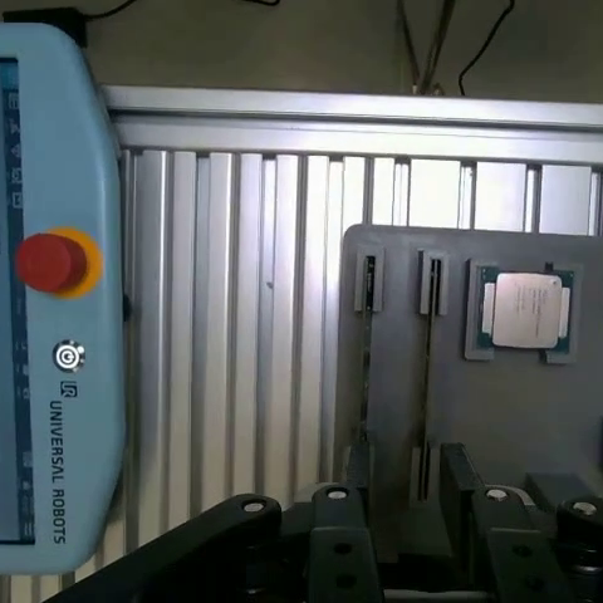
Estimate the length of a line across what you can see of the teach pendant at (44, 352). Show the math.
Real span ≈ 29.2 cm
Endpoints: (44, 24), (44, 574)
Apparent span = 574 - 24 = 550 px
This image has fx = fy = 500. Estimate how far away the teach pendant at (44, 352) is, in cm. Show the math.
Depth = focal length * real span / apparent span = 500 * 29.2 / 550 = 26.5 cm
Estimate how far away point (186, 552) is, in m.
0.083
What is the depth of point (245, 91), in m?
0.293
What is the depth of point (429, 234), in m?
0.291
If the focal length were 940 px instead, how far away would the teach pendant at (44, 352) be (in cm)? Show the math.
Depth = focal length * real span / apparent span = 940 * 29.2 / 550 = 49.9 cm
